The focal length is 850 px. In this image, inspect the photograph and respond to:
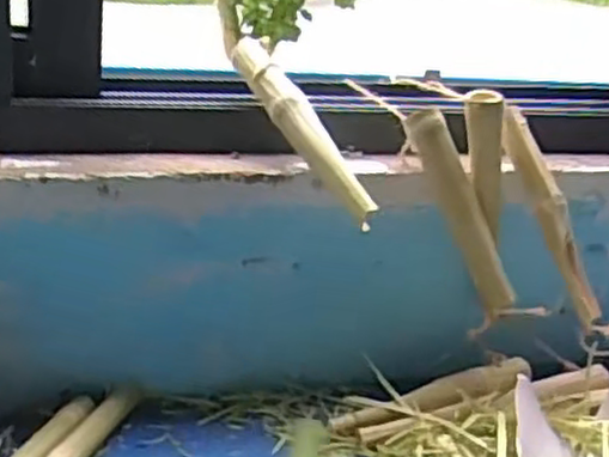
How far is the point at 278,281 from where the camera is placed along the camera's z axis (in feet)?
2.181

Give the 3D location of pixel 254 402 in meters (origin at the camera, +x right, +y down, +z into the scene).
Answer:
(-0.039, 0.136, 0.667)

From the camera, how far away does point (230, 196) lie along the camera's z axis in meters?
0.622

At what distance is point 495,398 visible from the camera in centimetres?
65.4

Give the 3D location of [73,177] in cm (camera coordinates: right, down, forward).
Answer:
(-15.8, -3.5, 58.2)

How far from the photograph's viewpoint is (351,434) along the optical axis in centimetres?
62.5

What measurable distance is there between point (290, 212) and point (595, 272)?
296 millimetres

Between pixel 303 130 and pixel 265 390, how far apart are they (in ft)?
0.700

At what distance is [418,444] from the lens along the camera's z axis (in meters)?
0.621

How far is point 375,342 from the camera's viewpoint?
27.47 inches

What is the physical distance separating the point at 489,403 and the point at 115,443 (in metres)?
0.280

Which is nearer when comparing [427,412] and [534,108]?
[427,412]

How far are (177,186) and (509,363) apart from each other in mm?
308

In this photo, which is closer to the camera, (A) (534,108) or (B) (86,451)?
(B) (86,451)

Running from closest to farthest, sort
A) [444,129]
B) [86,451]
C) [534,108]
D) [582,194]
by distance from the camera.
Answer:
[86,451], [444,129], [582,194], [534,108]

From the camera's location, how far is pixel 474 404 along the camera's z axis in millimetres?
654

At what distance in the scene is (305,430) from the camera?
0.574 metres

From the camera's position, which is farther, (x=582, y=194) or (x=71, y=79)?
(x=582, y=194)

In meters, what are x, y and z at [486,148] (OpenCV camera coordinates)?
(0.139, -0.061, 0.652)

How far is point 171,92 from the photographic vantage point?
0.688 meters

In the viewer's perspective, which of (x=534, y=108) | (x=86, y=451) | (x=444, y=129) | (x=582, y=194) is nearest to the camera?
(x=86, y=451)

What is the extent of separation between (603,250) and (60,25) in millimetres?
492

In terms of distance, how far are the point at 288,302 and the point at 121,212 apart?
153mm
